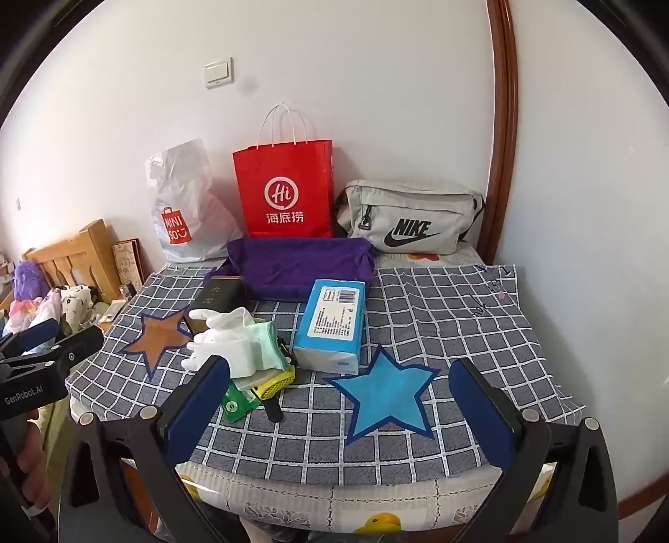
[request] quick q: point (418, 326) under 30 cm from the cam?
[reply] no
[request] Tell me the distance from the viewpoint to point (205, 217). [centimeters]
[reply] about 55.8 cm
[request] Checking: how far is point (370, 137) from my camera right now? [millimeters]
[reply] about 617 mm
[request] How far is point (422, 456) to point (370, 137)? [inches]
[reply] about 28.0 in
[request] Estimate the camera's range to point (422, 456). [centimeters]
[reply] about 25.6 cm
